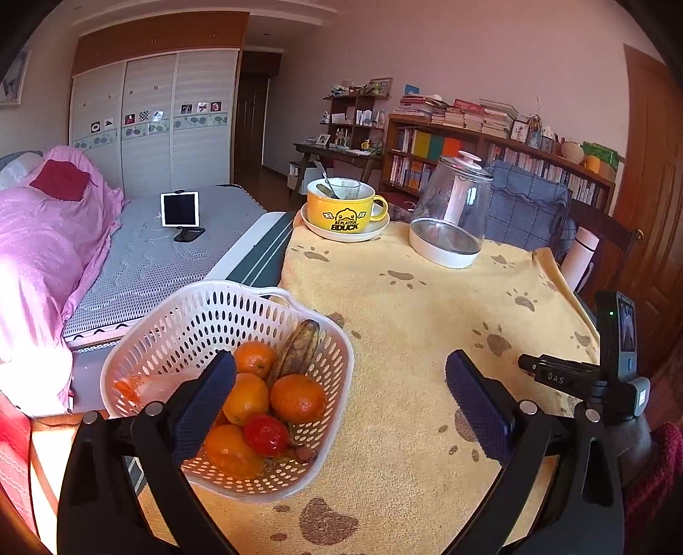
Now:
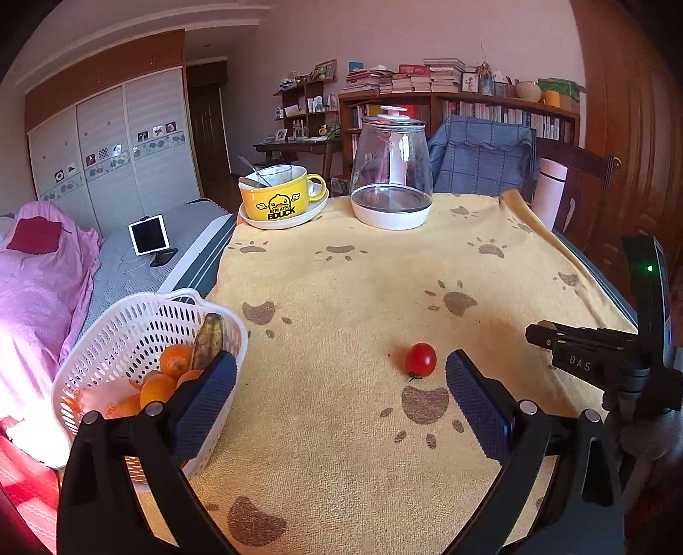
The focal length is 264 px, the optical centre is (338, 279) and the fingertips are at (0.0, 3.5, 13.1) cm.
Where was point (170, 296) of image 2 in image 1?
[258, 291]
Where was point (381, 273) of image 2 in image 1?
[437, 307]
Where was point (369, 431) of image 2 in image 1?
[430, 443]
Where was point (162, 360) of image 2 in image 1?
[238, 355]
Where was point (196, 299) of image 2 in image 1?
[291, 302]
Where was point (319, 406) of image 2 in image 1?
[389, 418]
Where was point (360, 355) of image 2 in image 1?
[422, 377]
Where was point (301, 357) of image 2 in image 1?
[372, 371]
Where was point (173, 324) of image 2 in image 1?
[252, 320]
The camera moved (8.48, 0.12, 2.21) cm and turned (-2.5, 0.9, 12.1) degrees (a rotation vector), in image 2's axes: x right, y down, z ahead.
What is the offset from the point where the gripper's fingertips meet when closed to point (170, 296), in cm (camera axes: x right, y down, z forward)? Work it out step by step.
In image 1: (258, 291)
Lens distortion: too large to triangulate
Depth by eye ≈ 21.1 cm
Right of the camera ≈ -15.8 cm
Down from the camera ≈ 1.5 cm
From the fingertips = (right, down, depth) − fingertips = (-15.8, 1.5, 21.1) − (0.0, 3.5, 13.1) = (-15.8, -2.0, 8.0) cm
Between the fingers? no
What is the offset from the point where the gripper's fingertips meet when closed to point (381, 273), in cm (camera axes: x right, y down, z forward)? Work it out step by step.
In image 1: (437, 307)
Lens distortion: too large to triangulate
Depth by eye ≈ 33.8 cm
Right of the camera = (x − centre x) × depth / focal length = (381 − 338) × 33.8 / 264 = 5.5 cm
Down from the camera = (y − centre y) × depth / focal length = (273 − 279) × 33.8 / 264 = -0.8 cm
From the fingertips = (right, down, depth) − fingertips = (5.5, -0.8, 33.8) − (0.0, 3.5, 13.1) = (5.5, -4.3, 20.7) cm
Between the fingers? no
